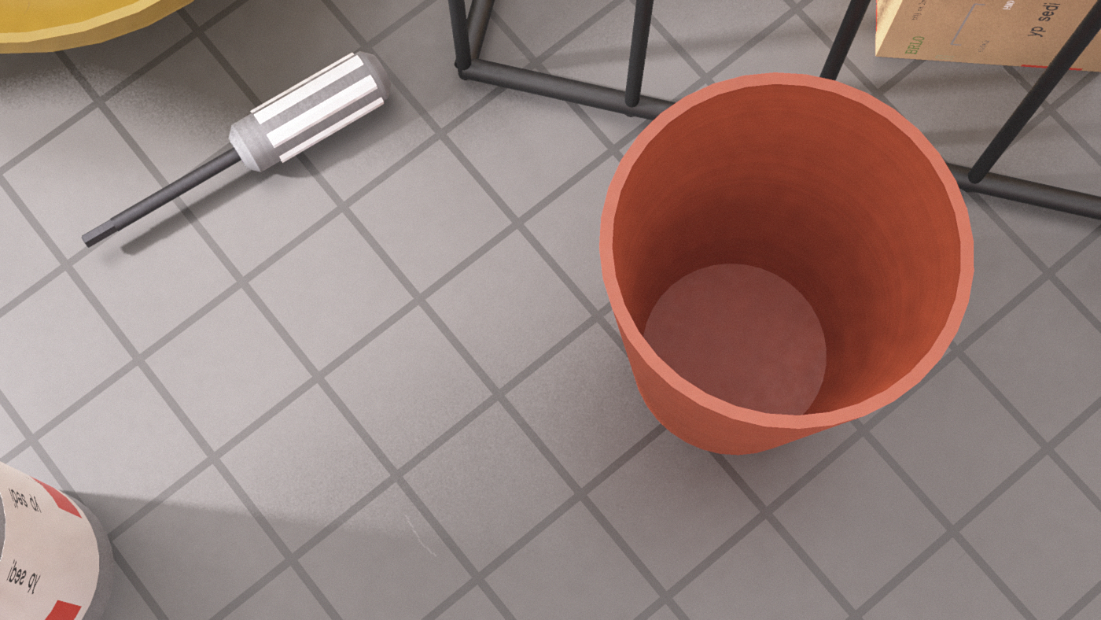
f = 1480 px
Prompt: Camera-to-spot at column 886, row 433 range?
Response: 0.43 m from the camera.

Prompt: What's the distance from my viewpoint to the cup near column 782, row 260?
Response: About 0.43 m from the camera.

Prompt: How far into the scene is the screwdriver near column 278, row 129, counting from the camera?
Response: Looks like 0.44 m.

